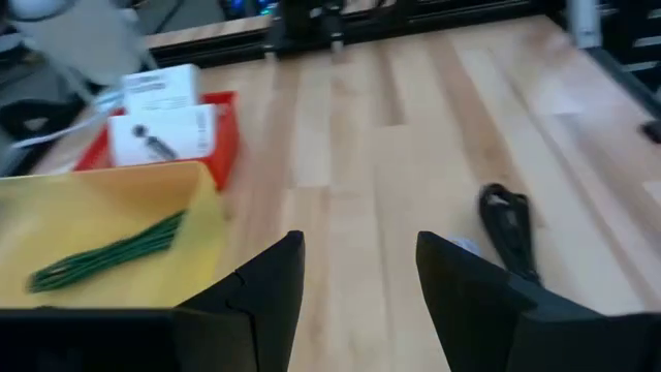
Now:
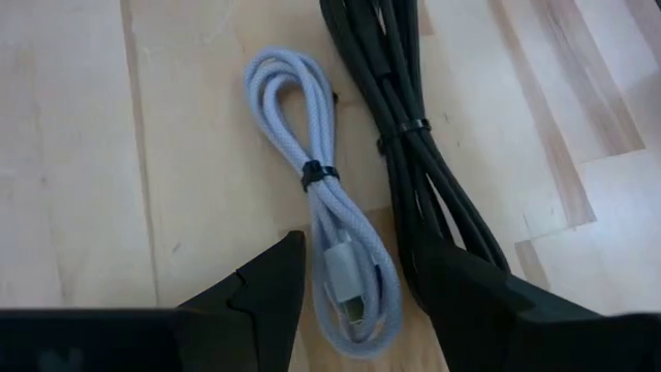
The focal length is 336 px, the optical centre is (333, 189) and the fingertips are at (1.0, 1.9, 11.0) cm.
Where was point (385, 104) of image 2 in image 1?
[515, 261]
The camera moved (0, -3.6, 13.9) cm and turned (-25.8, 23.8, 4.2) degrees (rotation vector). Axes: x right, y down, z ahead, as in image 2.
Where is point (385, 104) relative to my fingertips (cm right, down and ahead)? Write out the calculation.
Match in image 1: (515, 261)
Lens distortion: small, but there's too little parallax to triangulate reliably
Depth by eye ≈ 12.2 cm
Right of the camera = (x − centre x) × depth ÷ focal length = (385 − 333) × 12.2 ÷ 336 = 1.9 cm
Down from the camera = (y − centre y) × depth ÷ focal length = (104 − 189) × 12.2 ÷ 336 = -3.1 cm
From the fingertips = (right, down, depth) − fingertips = (1.9, -3.1, 12.2) − (1.0, 1.9, 11.0) = (0.9, -5.0, 1.2) cm
Between the fingers? no
